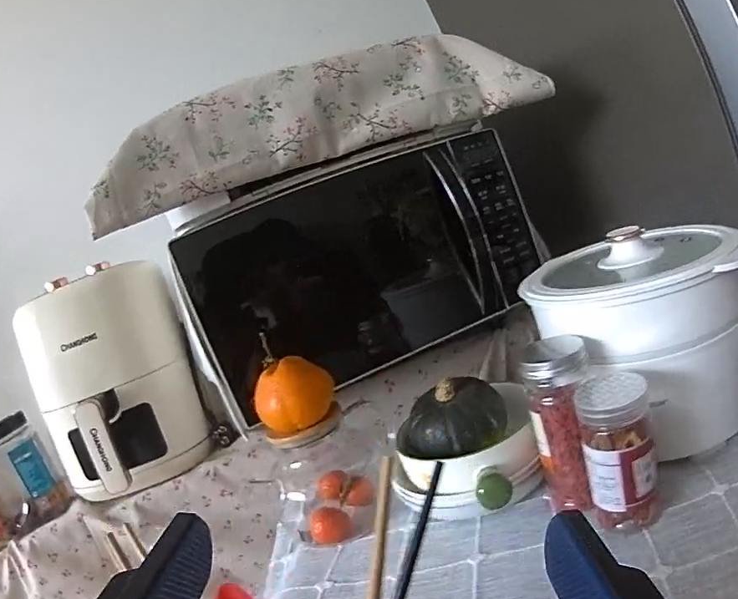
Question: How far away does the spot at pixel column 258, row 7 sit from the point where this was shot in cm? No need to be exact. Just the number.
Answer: 87

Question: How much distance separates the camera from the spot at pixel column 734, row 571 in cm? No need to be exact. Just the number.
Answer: 24

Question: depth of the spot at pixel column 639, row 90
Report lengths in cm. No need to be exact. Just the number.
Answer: 59

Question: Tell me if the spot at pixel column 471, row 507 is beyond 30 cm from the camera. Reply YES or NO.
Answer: YES

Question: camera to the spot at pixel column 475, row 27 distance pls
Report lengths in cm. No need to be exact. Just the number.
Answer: 85

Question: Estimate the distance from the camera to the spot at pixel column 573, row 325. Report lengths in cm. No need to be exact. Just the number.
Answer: 40

